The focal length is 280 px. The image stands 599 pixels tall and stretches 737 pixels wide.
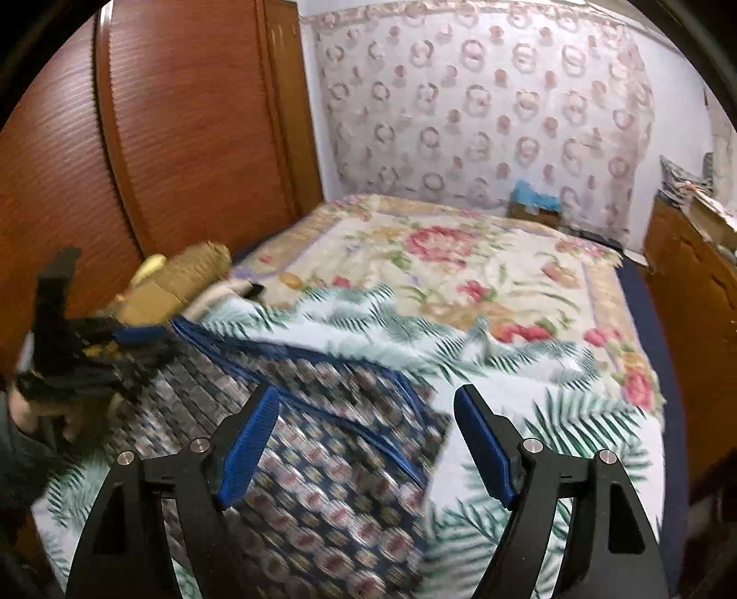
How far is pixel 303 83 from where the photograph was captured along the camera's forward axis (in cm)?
144.1

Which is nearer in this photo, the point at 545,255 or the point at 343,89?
the point at 545,255

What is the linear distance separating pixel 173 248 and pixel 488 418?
37.64 inches

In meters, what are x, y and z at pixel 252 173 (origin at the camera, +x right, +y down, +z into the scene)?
(-0.443, -0.547, 0.947)

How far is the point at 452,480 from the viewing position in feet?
0.574

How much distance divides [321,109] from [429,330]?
6.336 feet

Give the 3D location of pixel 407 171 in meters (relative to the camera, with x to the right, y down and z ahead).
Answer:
(0.271, -0.976, 1.755)

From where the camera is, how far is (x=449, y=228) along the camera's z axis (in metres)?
1.049

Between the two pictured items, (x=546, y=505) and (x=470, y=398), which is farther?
(x=470, y=398)

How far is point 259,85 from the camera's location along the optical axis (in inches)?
31.18

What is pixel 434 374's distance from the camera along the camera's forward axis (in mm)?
236

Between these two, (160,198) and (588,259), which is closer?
(160,198)

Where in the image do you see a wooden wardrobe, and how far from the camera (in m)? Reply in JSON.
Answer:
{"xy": [161, 138], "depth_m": 0.566}

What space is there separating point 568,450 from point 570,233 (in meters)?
1.628

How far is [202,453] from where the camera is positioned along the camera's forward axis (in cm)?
6.9

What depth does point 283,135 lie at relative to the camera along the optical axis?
1002 millimetres

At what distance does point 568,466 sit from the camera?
0.063m

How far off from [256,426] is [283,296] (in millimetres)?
681
